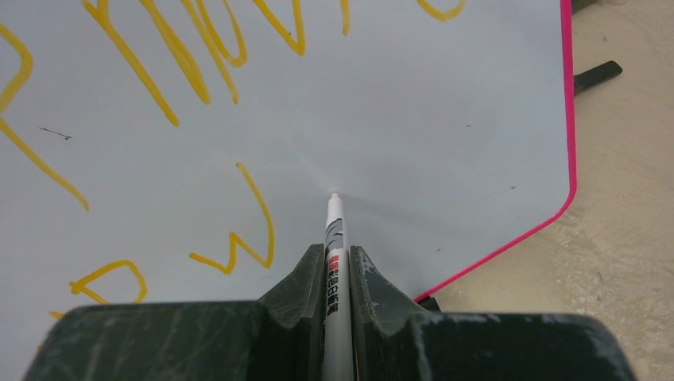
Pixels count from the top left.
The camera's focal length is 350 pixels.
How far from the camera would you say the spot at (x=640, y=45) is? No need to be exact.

Close to 0.32 meters.

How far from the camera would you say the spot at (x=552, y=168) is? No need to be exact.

Close to 0.23 meters.

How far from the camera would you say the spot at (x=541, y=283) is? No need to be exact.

Close to 0.28 meters.

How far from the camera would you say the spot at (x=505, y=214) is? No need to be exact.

Close to 0.24 meters.

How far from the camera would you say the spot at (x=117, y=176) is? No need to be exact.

Close to 0.16 meters.

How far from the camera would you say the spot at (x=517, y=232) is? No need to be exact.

Close to 0.26 meters.

